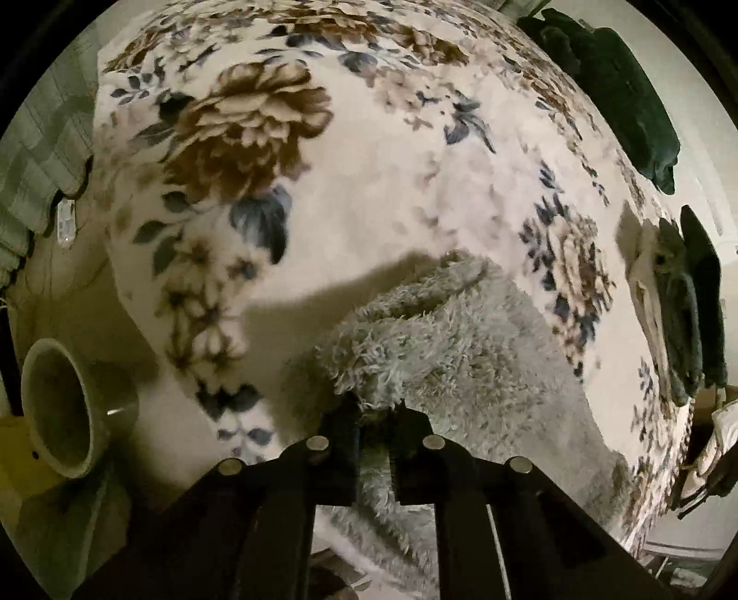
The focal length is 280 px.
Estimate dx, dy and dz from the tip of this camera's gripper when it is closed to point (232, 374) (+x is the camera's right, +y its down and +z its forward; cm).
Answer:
(-8.7, 0.5, 3.2)

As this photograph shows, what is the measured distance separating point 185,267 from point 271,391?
0.342 feet

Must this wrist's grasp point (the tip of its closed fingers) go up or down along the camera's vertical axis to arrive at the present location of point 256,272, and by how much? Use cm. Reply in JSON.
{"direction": "up", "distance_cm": 6.2}

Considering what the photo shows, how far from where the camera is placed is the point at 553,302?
0.257 metres

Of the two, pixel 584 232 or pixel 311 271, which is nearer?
pixel 311 271

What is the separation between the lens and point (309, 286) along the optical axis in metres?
0.188

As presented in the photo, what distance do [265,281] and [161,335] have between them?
0.275ft

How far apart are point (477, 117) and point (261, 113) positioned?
269mm

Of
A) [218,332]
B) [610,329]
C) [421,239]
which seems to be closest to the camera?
[218,332]

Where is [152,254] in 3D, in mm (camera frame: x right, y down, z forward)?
(-156, -42, 157)

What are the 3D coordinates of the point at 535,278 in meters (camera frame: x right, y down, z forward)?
(0.172, -0.035, 0.253)

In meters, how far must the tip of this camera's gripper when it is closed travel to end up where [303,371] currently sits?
0.062

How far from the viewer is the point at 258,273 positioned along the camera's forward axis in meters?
0.179

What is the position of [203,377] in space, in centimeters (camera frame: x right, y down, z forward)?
(-10.6, 4.2, 15.6)

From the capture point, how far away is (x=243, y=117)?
0.194 metres

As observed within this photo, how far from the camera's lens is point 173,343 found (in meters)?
0.153

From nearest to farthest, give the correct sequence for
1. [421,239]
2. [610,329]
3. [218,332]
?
1. [218,332]
2. [421,239]
3. [610,329]

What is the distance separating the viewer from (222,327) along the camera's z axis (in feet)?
0.545

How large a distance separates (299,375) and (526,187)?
324mm

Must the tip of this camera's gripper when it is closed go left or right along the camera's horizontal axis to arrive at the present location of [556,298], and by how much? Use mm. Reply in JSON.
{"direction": "right", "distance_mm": 205}

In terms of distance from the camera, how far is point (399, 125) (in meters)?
0.241

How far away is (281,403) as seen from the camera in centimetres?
16.8

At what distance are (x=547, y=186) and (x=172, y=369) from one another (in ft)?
1.493

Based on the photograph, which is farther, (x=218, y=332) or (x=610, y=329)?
(x=610, y=329)

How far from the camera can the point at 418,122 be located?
0.820 feet

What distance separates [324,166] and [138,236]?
0.525 feet

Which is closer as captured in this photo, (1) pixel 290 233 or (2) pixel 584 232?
(1) pixel 290 233
